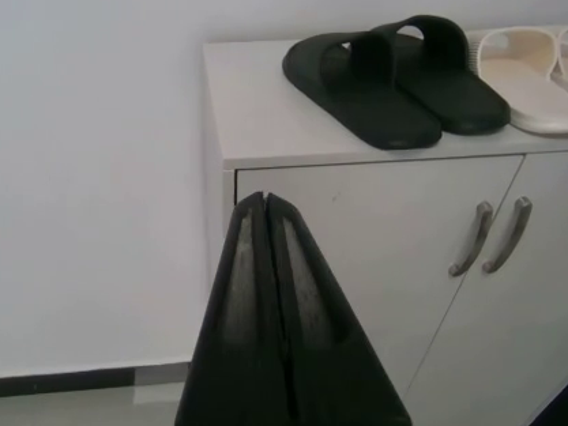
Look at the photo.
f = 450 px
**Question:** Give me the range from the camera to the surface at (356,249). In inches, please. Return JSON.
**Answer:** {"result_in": 12.5}

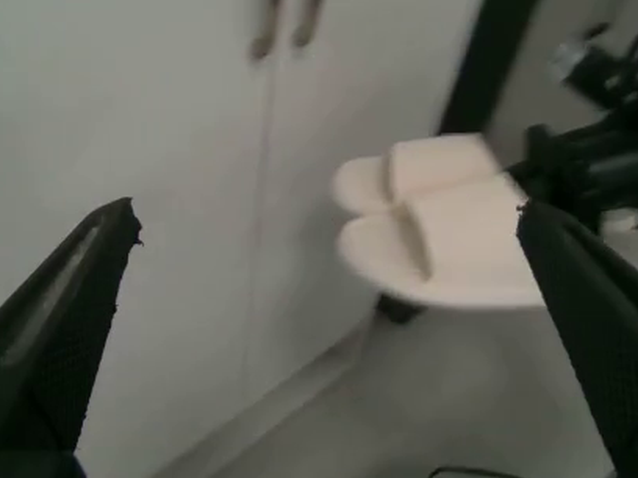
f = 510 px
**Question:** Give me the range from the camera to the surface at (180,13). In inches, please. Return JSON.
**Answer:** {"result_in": 6.5}

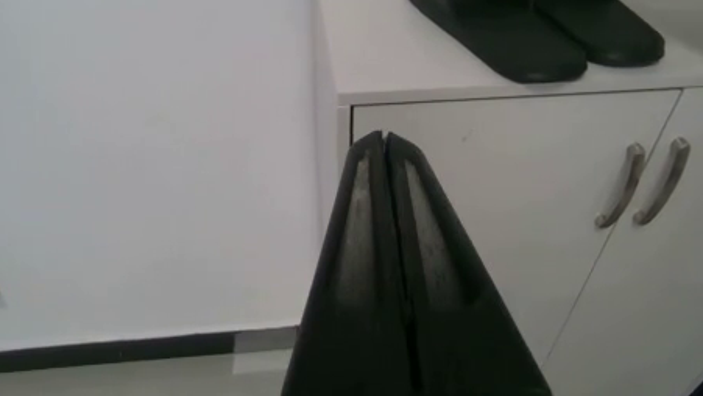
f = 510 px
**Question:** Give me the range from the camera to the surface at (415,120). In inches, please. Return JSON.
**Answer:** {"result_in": 10.3}

